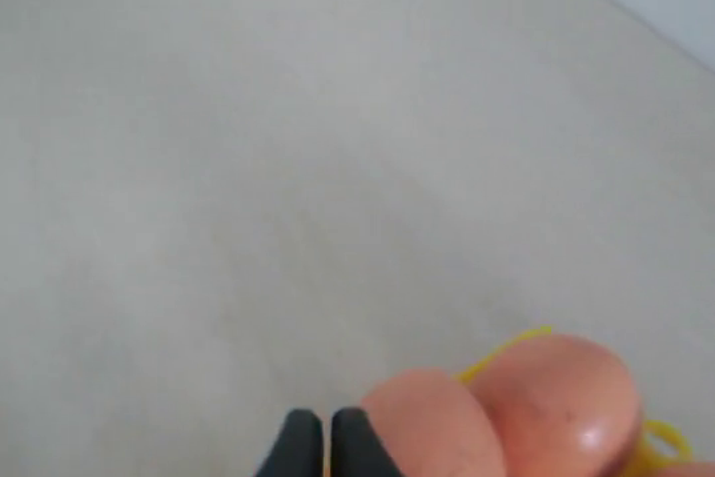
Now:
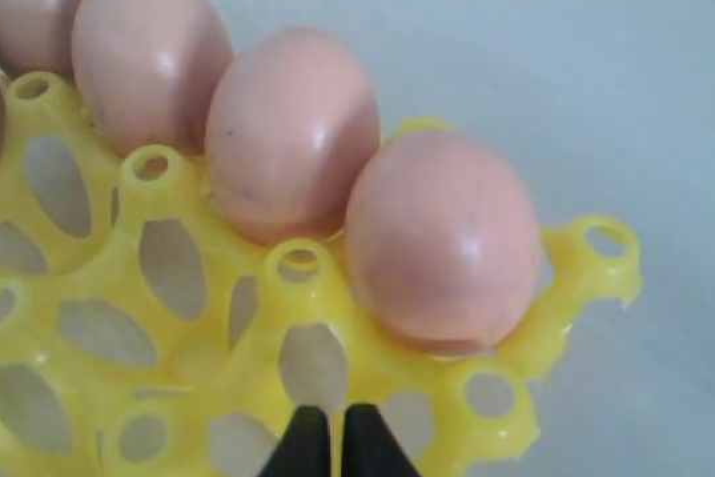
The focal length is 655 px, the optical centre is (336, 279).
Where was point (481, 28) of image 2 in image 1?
out of view
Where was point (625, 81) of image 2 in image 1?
out of view
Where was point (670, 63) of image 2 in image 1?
out of view
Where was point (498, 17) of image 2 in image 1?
out of view
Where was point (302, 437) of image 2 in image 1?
on the gripper
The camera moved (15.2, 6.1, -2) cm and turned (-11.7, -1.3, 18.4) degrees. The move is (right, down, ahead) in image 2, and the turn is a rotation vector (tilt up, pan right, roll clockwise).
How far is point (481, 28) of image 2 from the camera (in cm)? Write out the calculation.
In image 1: out of view, so can't triangulate
Depth by eye ≈ 25.5 cm
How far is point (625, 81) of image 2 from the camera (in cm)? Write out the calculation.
In image 1: out of view, so can't triangulate
Depth by eye ≈ 23.5 cm
